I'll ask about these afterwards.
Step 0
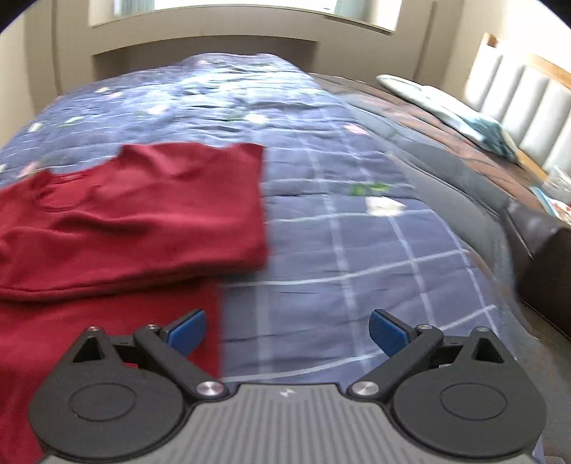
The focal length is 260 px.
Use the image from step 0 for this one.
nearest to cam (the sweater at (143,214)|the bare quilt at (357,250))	The sweater
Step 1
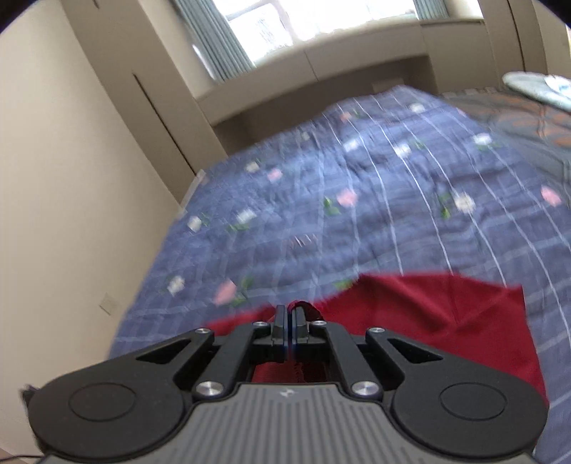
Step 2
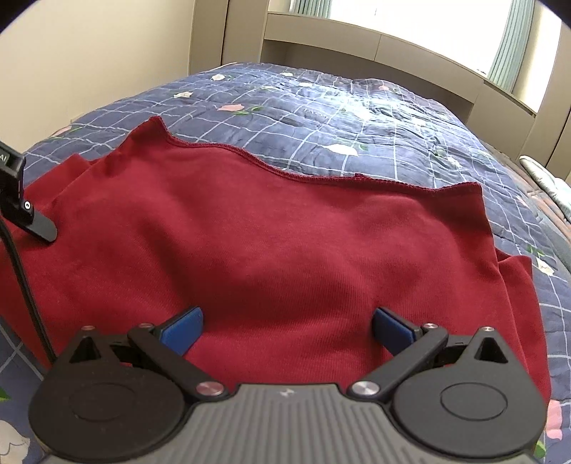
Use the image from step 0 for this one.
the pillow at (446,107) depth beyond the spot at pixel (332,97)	251 mm
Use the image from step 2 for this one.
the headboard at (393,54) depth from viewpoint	1128 mm
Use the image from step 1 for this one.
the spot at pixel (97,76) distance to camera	1137 mm
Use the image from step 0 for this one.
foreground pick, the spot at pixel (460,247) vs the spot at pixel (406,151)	The spot at pixel (460,247)
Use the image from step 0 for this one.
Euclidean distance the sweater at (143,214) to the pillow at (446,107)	1075 mm
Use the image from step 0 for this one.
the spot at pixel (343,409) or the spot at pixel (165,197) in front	The spot at pixel (343,409)
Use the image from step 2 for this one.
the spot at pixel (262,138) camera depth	354 mm
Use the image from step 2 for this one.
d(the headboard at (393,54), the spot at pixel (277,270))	1598 mm
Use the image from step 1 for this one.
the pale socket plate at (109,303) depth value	1110 mm
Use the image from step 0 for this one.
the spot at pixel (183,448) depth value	35 mm
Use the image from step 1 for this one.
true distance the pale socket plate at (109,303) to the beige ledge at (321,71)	1664 mm
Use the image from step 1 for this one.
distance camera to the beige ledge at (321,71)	1197 mm
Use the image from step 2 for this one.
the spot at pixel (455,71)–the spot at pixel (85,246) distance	1761 mm
